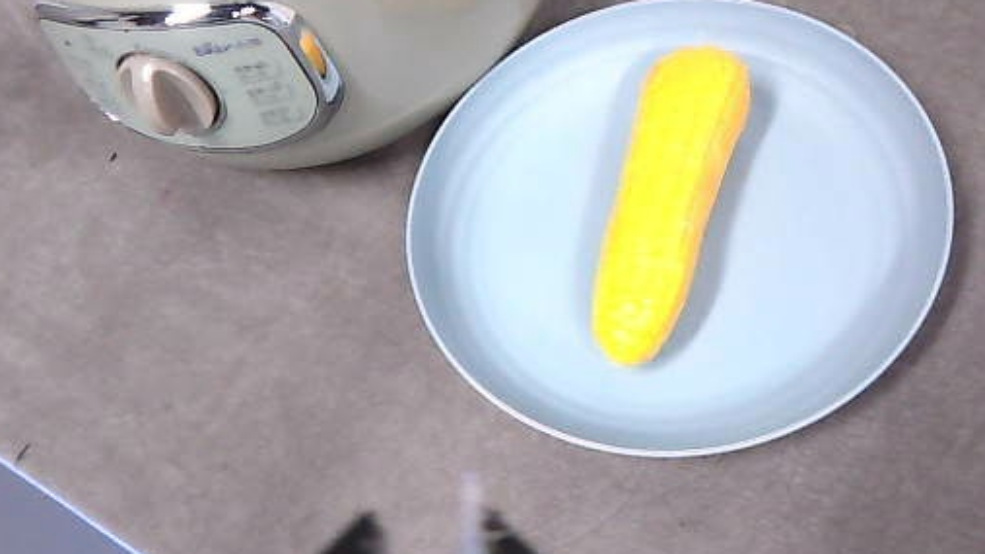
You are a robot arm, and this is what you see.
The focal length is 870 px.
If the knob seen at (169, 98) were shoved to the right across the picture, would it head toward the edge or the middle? The middle
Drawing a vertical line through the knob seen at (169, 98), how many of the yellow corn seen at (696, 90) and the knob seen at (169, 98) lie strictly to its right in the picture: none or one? One
